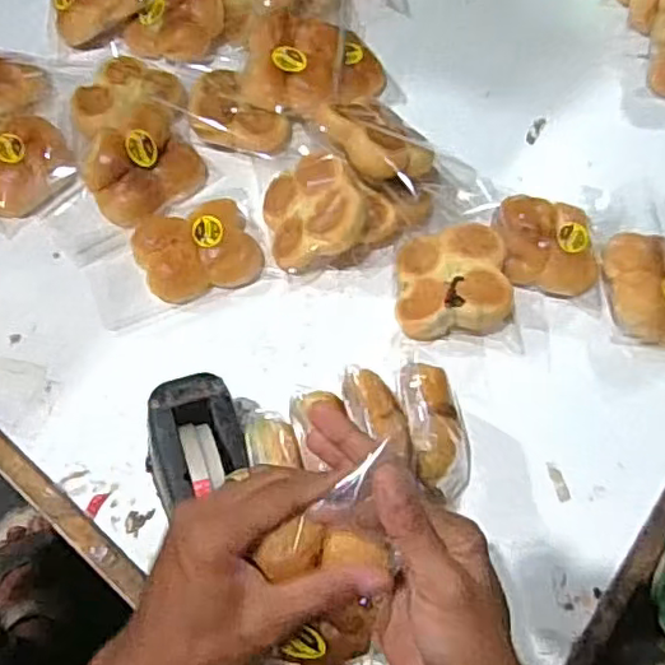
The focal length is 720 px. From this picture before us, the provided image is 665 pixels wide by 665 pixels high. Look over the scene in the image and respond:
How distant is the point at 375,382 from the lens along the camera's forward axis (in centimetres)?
61.8

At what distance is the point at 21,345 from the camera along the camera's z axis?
2.277ft

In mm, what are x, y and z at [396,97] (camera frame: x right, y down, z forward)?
(75, -291, 881)

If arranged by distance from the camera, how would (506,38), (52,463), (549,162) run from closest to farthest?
(52,463) < (549,162) < (506,38)

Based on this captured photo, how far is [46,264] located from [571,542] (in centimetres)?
57.3

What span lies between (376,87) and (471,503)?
0.50 metres

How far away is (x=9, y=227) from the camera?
0.74 m

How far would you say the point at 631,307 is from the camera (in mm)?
741

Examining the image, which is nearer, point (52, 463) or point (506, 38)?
point (52, 463)

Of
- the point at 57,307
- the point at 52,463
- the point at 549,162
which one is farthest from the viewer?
the point at 549,162

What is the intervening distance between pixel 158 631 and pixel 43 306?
45.1 centimetres

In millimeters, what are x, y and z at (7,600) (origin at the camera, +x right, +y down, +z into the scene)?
(-363, 295, 782)

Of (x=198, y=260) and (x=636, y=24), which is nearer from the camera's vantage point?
(x=198, y=260)

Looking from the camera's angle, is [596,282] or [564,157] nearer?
[596,282]

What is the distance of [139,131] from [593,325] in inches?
20.08

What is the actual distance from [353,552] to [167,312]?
40.3 centimetres

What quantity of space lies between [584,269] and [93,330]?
0.50m

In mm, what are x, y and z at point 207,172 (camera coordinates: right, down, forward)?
(-143, -181, 787)

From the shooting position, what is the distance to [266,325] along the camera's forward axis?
728 millimetres

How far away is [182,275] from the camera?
72.2 cm

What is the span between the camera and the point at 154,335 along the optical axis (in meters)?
0.71

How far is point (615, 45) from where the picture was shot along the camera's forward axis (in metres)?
0.99

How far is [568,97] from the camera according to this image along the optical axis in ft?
2.97
